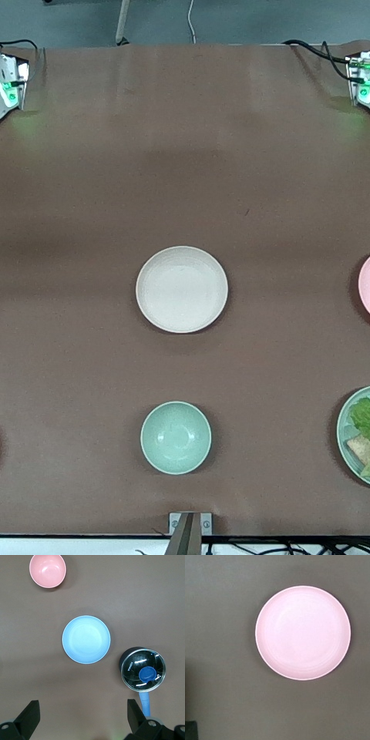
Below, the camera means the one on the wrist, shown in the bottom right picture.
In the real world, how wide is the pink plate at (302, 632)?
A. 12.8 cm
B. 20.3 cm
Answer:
B
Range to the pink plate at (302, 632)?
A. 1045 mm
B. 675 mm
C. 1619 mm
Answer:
B
